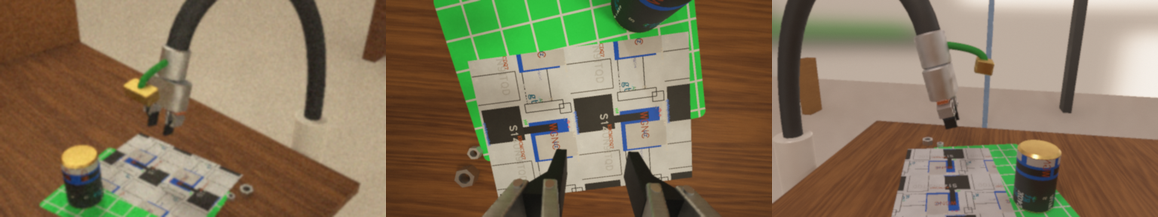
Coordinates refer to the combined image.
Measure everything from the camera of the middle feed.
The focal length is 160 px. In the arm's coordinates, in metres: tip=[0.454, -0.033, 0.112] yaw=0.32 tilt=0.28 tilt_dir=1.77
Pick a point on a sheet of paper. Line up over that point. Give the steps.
Sheet of paper: at (588, 110)
Going straight down, the gripper lands at: (586, 121)
Gap right in the picture ≈ 0.001 m
Gap up in the picture ≈ 0.016 m
Picture right, in the arm's axes = (cos(yaw), sin(yaw)) = (cos(0.32), sin(0.32)) = (0.949, 0.315)
Picture up, in the arm's axes = (-sin(yaw), cos(yaw)) = (-0.315, 0.949)
Move = gap right × picture right + gap up × picture up = 0.001 × (0.949, 0.315) + 0.016 × (-0.315, 0.949) = (-0.004, 0.015) m
Target = tip + move = (0.454, -0.033) + (-0.004, 0.015) = (0.450, -0.018) m
Length of the move = √((-0.004)² + 0.015²) = 0.016 m
Lined up before the move (within 0.02 m)? 0.016 < 0.02, so yes
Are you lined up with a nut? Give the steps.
Nut: at (472, 153)
Going straight down, the gripper lands at: (586, 121)
Gap right in the picture ≈ -0.165 m
Gap up in the picture ≈ -0.050 m
Picture right, in the arm's axes = (cos(yaw), sin(yaw)) = (cos(0.32), sin(0.32)) = (0.949, 0.315)
Picture up, in the arm's axes = (-sin(yaw), cos(yaw)) = (-0.315, 0.949)
Move = gap right × picture right + gap up × picture up = -0.165 × (0.949, 0.315) + (-0.050) × (-0.315, 0.949) = (-0.141, -0.099) m
Target = tip + move = (0.454, -0.033) + (-0.141, -0.099) = (0.313, -0.132) m
Length of the move = √((-0.141)² + (-0.099)²) = 0.172 m
Lined up (within 0.02 m)? 0.172 ≥ 0.02, so no
